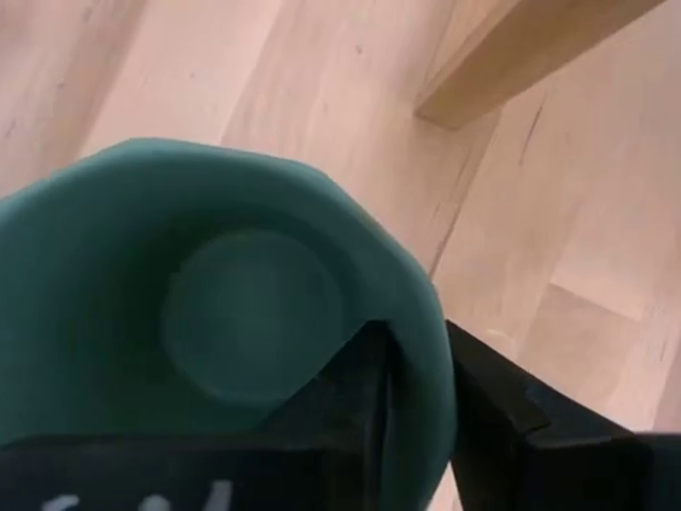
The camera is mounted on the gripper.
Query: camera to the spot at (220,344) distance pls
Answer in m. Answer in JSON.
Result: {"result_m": 0.164}
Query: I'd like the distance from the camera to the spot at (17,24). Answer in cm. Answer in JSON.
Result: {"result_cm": 16.2}
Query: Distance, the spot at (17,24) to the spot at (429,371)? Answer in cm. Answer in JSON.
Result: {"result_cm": 17.8}
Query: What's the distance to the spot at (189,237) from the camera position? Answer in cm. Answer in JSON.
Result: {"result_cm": 14.3}
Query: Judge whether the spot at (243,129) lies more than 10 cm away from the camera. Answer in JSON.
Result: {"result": true}
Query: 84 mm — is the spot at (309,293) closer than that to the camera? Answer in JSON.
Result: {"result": false}
